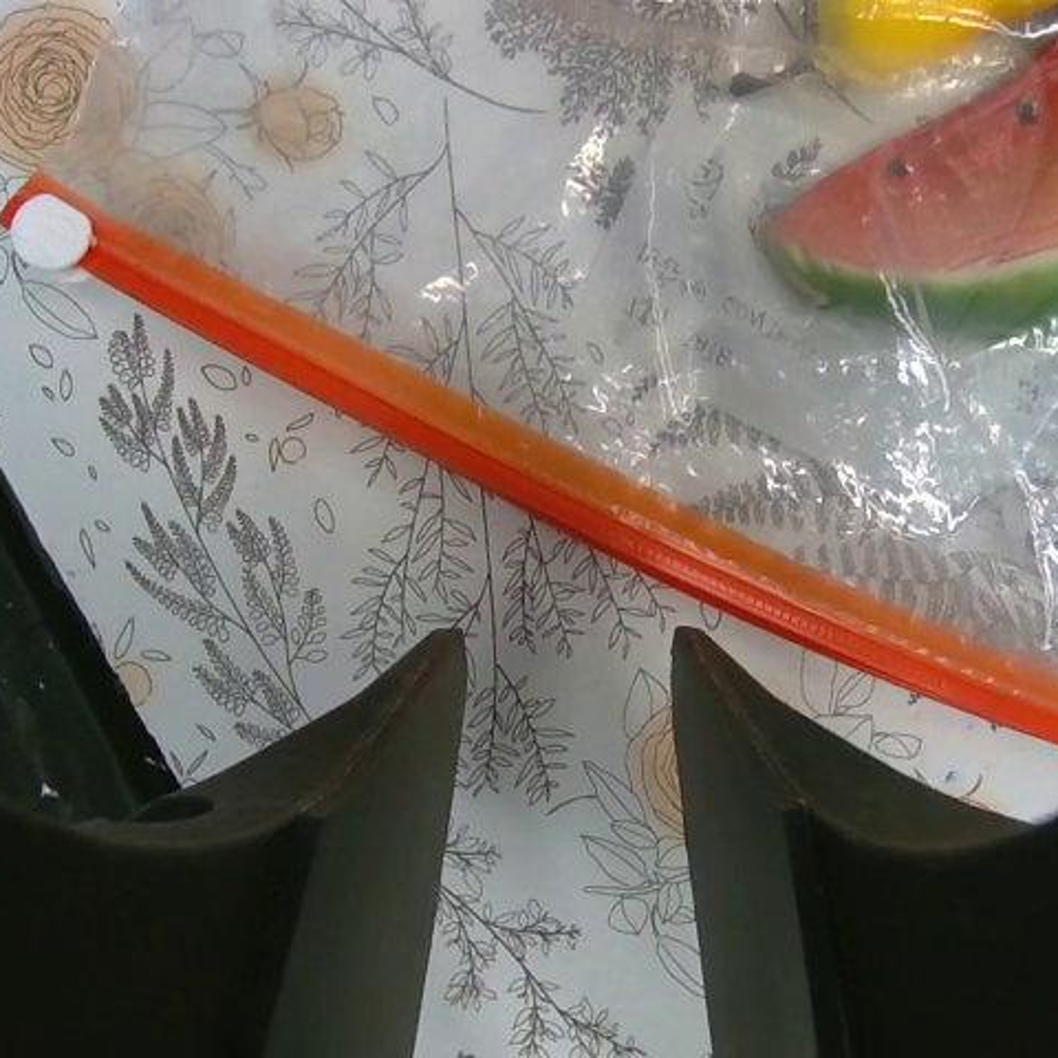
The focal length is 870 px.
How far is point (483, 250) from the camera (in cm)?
19.3
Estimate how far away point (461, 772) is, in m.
0.199
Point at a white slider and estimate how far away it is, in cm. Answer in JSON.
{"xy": [49, 232], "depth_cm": 18.4}
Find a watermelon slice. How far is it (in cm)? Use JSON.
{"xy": [1037, 188], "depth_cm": 18.7}
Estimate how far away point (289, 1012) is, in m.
0.065
